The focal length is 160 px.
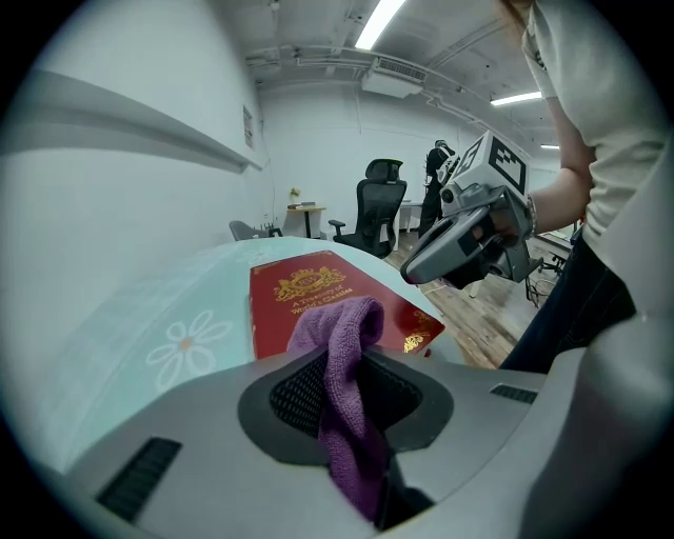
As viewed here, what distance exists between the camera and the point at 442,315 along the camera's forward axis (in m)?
1.134

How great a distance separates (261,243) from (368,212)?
0.897 meters

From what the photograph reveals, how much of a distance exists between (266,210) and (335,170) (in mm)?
1372

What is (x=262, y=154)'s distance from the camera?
207.8cm

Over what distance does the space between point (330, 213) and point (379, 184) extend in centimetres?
183.3

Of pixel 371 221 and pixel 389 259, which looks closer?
pixel 371 221

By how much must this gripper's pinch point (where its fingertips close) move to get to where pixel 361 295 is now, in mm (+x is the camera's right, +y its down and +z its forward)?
(22, -19, 91)

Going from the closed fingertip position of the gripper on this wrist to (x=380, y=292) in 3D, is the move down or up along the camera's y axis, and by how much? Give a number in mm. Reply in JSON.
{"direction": "up", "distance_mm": 22}

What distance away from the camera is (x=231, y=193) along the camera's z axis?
1.433 meters

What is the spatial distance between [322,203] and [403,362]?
2.925 meters

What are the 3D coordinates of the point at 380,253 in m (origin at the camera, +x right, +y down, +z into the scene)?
(0.385, -0.137, 1.400)

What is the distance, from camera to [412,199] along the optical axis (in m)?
3.016

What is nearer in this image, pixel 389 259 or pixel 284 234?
pixel 389 259

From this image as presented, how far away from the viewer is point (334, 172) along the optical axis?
254.3cm

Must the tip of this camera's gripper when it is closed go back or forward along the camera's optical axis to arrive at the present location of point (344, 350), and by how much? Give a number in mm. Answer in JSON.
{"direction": "back", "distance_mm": 24}

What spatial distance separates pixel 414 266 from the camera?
0.141 meters

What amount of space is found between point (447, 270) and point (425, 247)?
0.031 metres

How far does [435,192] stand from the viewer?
73.49 inches

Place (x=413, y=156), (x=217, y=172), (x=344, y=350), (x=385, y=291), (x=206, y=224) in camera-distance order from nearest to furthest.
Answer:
(x=344, y=350)
(x=385, y=291)
(x=206, y=224)
(x=217, y=172)
(x=413, y=156)

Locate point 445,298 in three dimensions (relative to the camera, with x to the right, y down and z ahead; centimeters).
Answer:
(100.6, 28.1, 130.5)

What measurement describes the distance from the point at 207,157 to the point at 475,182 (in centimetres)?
171.1

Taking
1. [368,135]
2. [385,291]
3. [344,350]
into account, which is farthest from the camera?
[368,135]

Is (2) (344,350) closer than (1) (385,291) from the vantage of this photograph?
Yes

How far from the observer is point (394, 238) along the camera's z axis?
4.754 ft

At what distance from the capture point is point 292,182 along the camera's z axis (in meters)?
2.465

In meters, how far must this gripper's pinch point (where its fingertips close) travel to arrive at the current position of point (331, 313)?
0.025

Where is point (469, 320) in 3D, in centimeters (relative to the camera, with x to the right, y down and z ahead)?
(106.0, 42.3, 103.9)
